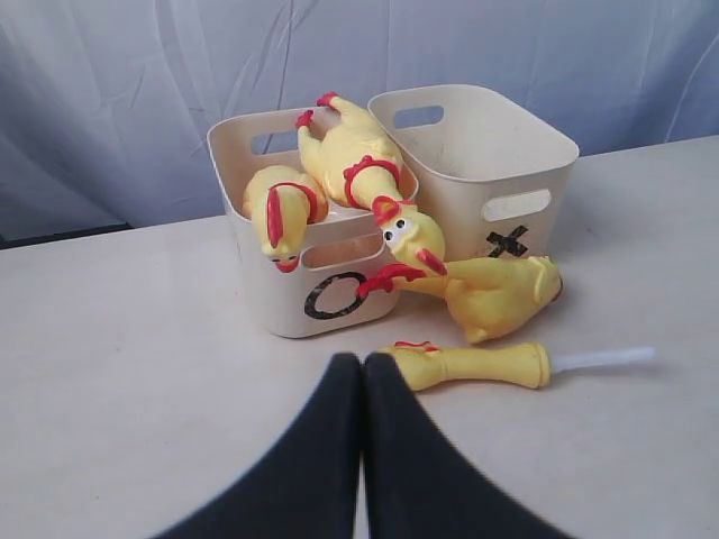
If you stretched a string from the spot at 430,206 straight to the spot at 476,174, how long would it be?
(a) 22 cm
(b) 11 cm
a
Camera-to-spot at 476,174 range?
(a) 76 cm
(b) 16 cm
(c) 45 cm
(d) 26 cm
a
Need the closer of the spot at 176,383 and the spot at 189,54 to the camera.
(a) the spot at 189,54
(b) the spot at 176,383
b
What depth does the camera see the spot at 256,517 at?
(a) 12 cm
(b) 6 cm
b
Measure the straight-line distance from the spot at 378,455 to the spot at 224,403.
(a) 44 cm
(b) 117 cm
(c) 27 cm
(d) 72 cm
a
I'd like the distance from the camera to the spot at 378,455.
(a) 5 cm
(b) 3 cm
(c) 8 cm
c
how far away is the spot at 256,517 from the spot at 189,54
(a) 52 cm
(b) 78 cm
b
